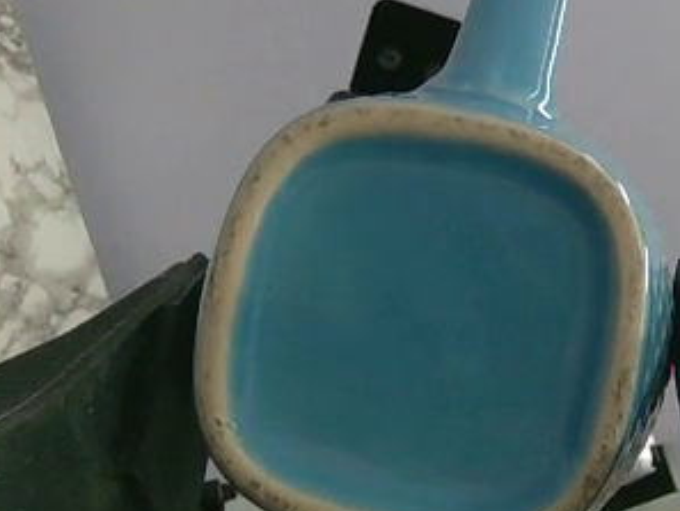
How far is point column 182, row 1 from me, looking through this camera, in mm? approximately 841 millimeters
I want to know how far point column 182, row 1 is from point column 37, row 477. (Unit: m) approximately 0.799 meters
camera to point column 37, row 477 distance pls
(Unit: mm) approximately 93 millimeters
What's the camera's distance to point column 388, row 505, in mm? approximately 117 millimeters
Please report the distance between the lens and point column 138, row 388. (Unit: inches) approximately 4.6 inches
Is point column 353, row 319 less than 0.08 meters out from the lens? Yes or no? no
